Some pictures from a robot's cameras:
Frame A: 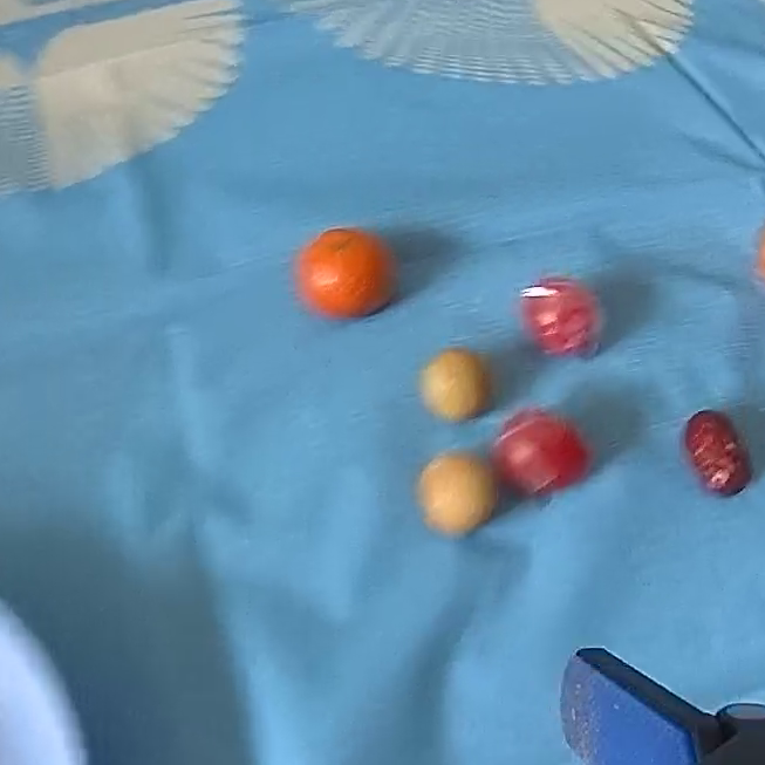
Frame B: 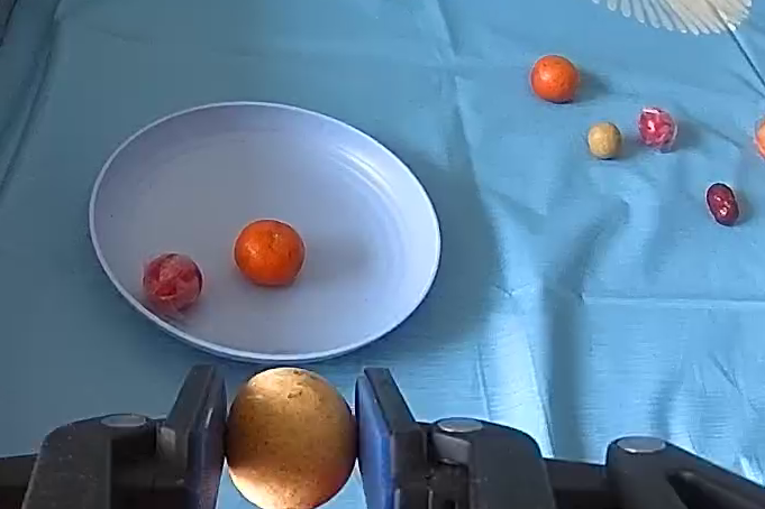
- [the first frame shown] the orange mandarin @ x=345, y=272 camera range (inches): 13
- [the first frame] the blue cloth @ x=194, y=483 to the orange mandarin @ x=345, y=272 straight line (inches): 4
